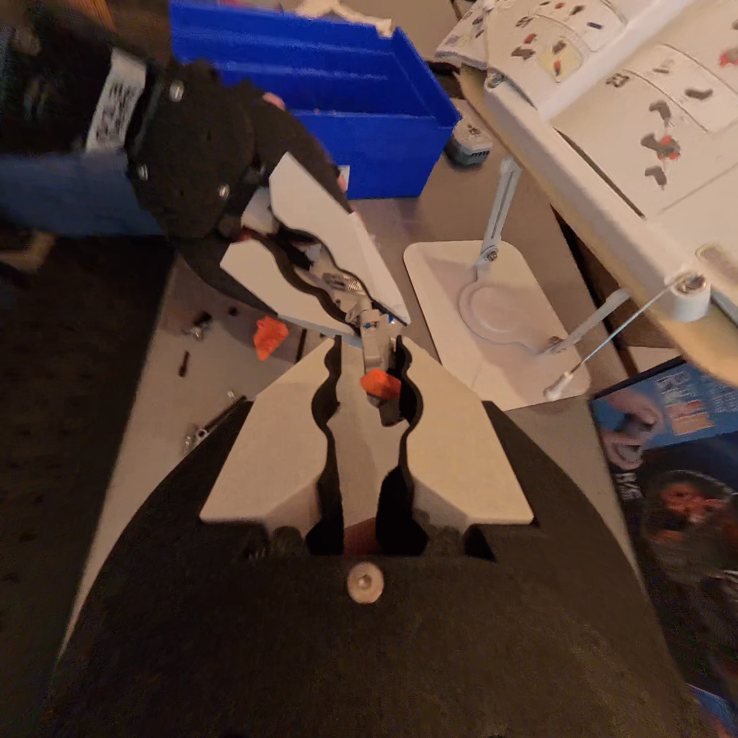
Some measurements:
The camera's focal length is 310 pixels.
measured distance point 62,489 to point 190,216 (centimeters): 19.7
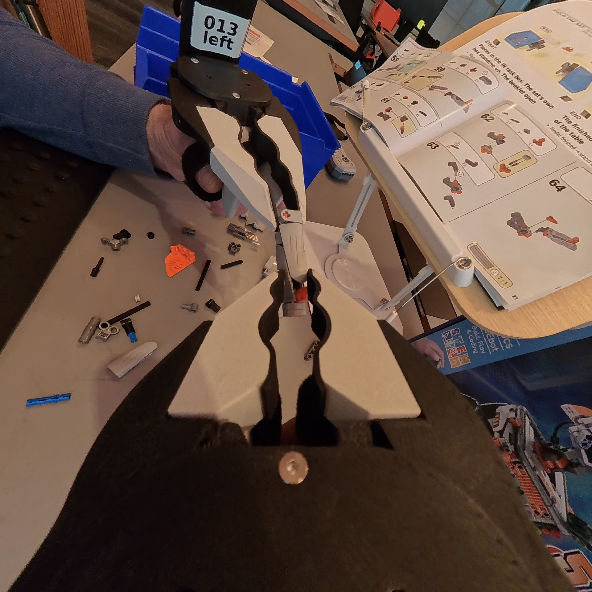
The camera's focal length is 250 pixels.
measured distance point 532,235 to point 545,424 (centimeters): 16.4
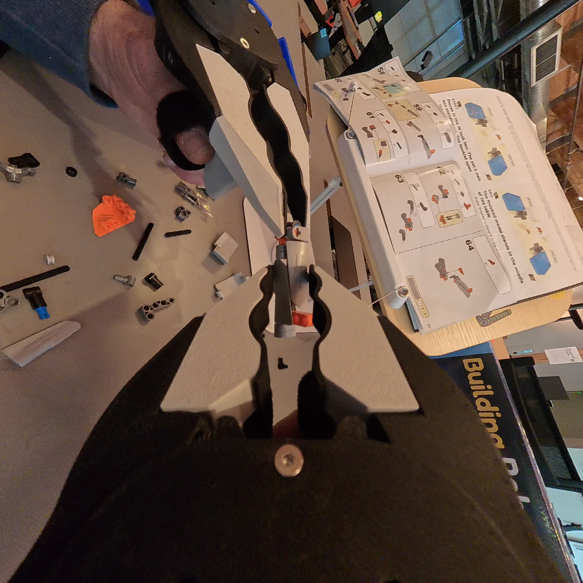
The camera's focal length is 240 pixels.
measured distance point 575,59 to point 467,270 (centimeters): 673.6
